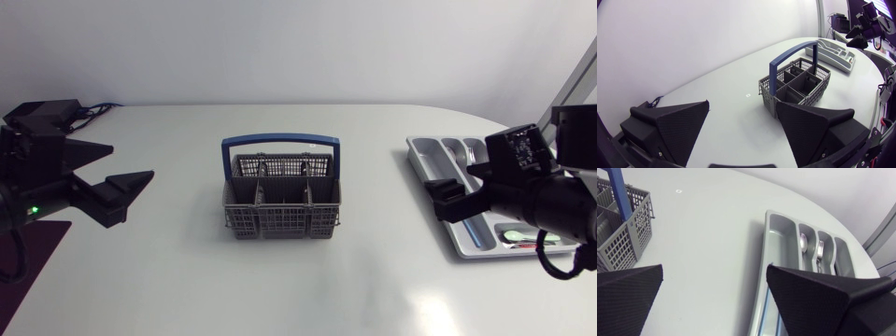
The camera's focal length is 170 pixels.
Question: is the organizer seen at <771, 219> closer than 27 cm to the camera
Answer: no

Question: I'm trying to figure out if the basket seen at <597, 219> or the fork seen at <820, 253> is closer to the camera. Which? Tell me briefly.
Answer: The closer one is the basket.

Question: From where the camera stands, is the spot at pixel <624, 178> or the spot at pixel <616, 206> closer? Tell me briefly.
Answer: the spot at pixel <616, 206>

